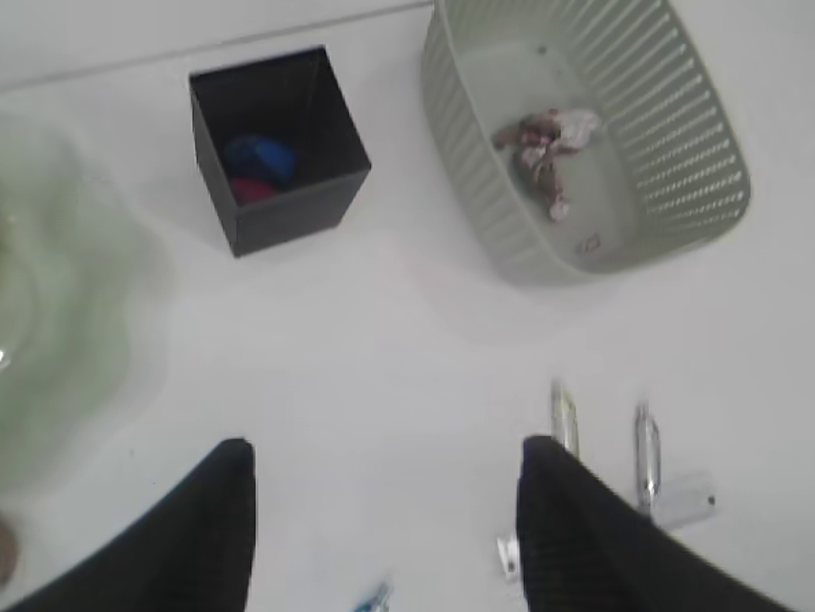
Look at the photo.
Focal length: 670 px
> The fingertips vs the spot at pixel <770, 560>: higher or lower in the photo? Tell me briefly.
The fingertips are higher in the photo.
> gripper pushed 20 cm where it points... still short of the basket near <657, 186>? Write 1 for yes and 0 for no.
1
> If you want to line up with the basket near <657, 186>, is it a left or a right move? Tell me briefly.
Right, as far as I can tell.
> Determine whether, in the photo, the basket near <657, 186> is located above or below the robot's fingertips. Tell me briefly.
In the photo, the basket near <657, 186> is above the robot's fingertips.
